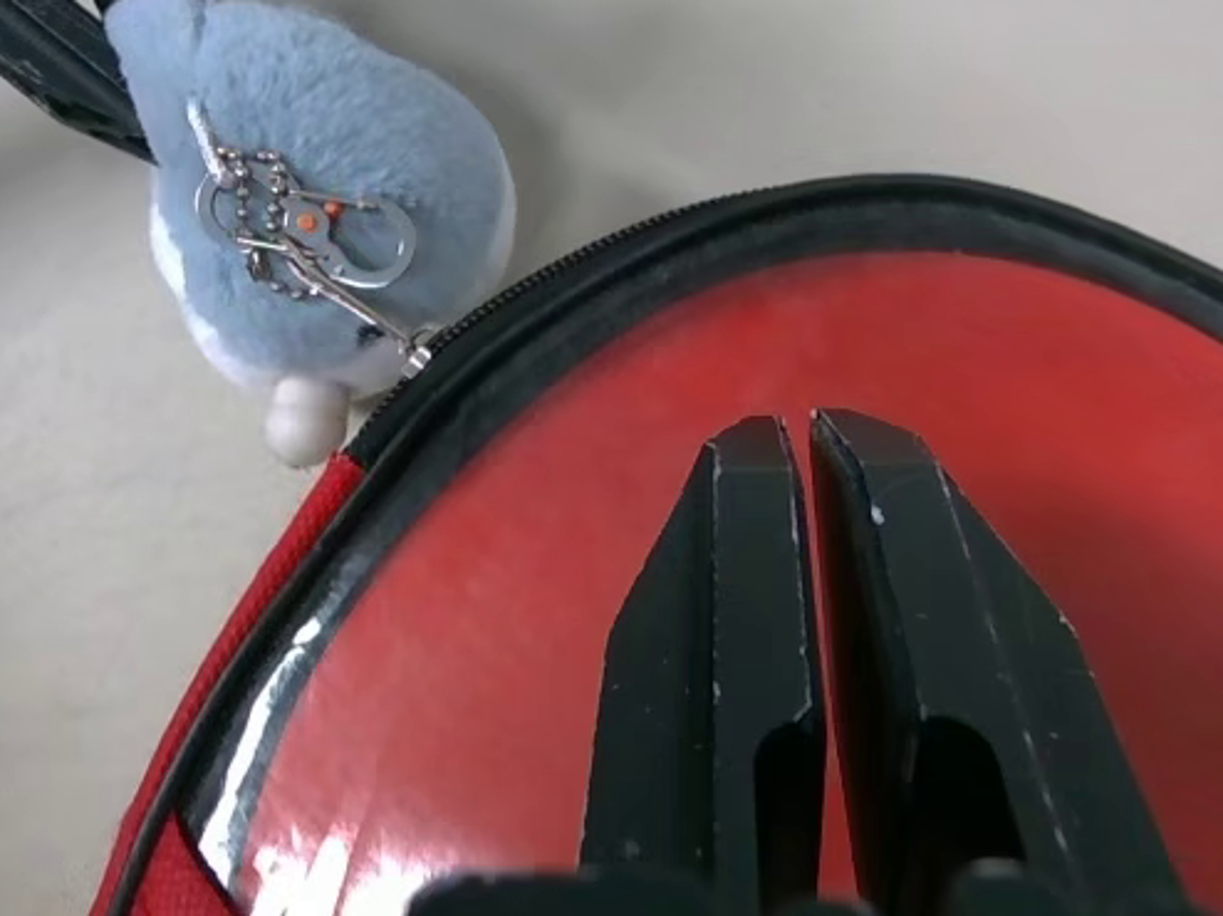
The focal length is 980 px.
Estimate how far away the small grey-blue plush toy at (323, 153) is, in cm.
14.7
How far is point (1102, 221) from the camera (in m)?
0.156
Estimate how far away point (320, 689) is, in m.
0.122
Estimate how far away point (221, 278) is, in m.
0.144
